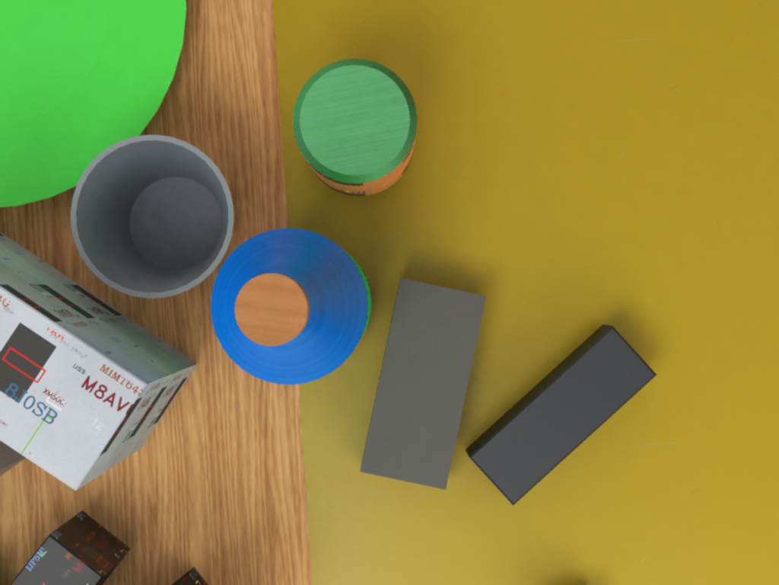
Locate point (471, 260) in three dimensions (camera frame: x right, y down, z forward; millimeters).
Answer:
(49, -20, 941)

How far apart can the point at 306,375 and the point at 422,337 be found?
167mm

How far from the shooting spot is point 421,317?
90.2 centimetres

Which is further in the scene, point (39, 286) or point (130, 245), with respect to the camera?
point (130, 245)

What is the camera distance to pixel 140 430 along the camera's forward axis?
2.830 feet

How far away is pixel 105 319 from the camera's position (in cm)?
86.6

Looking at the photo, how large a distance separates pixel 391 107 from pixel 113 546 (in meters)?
0.313

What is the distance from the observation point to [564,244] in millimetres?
941

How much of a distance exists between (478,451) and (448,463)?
0.063 feet

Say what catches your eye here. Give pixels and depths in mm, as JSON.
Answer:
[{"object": "cup", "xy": [152, 216], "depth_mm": 936}, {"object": "block", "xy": [423, 383], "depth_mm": 902}]

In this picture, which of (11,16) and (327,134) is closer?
(327,134)

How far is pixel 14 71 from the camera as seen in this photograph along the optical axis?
3.071 feet

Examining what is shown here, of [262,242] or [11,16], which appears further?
[11,16]

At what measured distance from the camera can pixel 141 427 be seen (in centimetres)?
85.5

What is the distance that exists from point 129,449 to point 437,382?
180 mm

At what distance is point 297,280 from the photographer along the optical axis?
2.213 ft

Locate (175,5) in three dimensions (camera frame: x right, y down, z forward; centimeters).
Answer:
(-12.6, -16.9, 91.8)

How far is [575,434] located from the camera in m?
0.898
